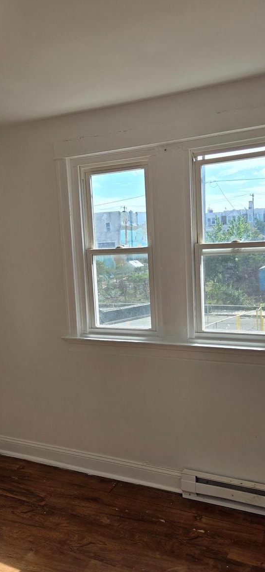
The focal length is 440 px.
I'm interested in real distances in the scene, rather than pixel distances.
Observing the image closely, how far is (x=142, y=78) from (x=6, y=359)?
92.0 inches

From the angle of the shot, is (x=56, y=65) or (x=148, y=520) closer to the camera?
(x=56, y=65)

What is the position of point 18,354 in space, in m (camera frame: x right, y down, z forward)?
(-0.91, 0.55, 3.52)

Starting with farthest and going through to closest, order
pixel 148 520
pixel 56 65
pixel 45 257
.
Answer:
1. pixel 45 257
2. pixel 148 520
3. pixel 56 65

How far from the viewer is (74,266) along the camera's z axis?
323 cm

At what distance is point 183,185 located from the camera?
9.31ft

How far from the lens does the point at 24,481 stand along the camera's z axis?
3.19 meters

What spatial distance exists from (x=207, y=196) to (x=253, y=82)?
0.68 m

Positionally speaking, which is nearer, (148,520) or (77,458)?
(148,520)

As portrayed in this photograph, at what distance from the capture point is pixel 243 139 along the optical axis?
2.66 metres

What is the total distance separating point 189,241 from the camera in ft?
9.34

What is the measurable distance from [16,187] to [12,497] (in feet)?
7.34

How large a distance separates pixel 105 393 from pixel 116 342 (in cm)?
41

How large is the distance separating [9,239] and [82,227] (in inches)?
25.3

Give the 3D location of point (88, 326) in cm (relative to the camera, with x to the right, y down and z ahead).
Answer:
(-33, 30, 329)

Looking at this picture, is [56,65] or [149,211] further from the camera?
[149,211]

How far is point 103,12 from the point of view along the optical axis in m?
1.79

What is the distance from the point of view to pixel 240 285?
2.77 metres

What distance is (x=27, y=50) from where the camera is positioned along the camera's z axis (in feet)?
6.80

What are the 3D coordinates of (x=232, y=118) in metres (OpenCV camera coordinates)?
(0.58, -0.98, 2.65)

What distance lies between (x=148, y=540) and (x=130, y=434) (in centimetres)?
77

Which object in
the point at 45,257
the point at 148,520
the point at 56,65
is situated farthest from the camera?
the point at 45,257

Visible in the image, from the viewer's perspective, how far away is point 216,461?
113 inches
